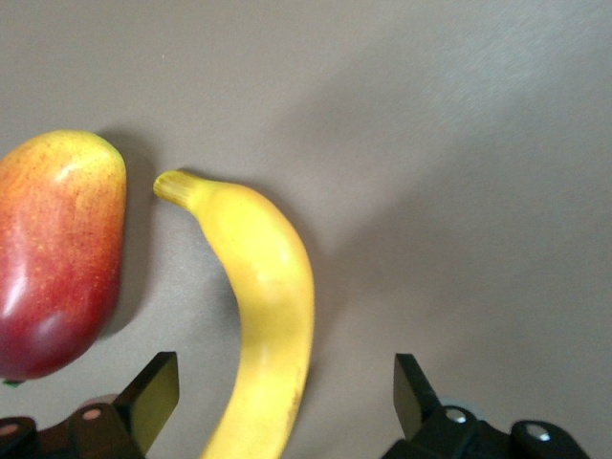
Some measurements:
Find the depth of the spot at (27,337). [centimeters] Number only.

16.0

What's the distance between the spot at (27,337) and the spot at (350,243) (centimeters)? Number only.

15.6

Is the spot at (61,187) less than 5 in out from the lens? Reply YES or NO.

NO

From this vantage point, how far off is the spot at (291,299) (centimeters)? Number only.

16.8

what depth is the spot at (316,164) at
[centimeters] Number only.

19.7

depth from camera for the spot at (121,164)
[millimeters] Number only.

178

